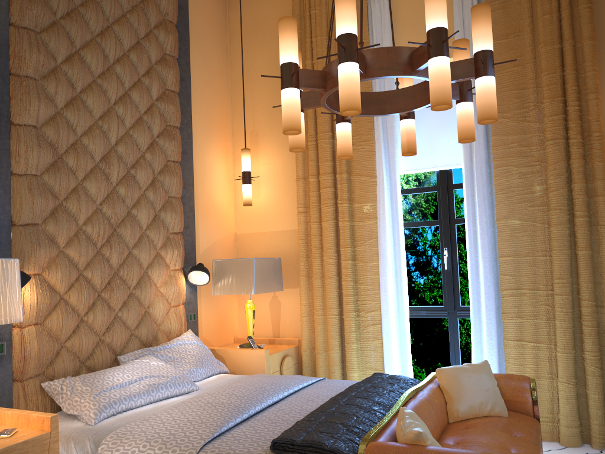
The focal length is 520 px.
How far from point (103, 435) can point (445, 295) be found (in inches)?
116

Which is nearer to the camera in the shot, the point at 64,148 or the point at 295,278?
the point at 64,148

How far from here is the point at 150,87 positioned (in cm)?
406

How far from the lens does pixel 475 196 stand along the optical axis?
411 centimetres

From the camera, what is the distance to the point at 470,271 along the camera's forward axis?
4.10 meters

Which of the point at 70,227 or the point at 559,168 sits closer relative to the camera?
the point at 70,227

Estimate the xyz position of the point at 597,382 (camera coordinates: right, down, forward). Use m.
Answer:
(2.02, 0.99, 3.59)

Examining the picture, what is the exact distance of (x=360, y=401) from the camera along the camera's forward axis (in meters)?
2.78

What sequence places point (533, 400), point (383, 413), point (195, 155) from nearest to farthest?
1. point (383, 413)
2. point (533, 400)
3. point (195, 155)

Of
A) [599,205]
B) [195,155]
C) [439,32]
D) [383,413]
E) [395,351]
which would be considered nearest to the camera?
[439,32]

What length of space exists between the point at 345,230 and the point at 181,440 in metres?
2.41

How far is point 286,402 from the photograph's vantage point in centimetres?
303

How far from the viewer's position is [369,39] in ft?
14.8

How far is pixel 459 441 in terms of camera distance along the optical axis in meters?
2.72

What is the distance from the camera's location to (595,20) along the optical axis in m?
3.86

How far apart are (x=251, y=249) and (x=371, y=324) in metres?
1.41

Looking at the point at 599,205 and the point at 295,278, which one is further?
the point at 295,278

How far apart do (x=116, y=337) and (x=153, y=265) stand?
63 cm

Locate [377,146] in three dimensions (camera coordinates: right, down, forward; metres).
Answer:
(0.63, -0.77, 4.41)

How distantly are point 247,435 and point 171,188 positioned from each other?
2.32 metres

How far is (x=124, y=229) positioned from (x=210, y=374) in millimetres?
1228

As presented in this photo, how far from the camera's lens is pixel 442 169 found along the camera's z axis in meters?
4.54

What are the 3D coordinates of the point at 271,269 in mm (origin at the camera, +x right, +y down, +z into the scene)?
(-267, 274, 4507)
